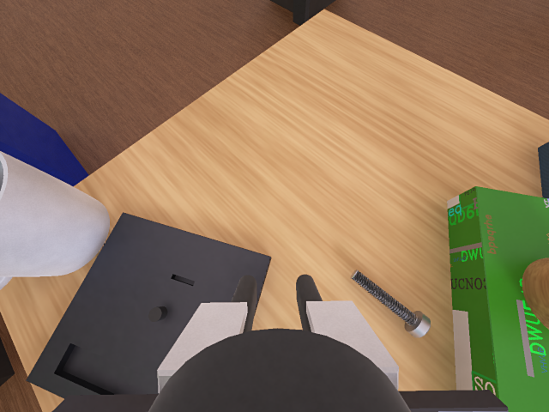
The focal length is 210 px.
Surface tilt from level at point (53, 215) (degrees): 89°
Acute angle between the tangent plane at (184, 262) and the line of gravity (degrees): 90°
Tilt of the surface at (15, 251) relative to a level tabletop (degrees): 89°
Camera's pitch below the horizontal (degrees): 69°
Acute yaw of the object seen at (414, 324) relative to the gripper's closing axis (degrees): 41°
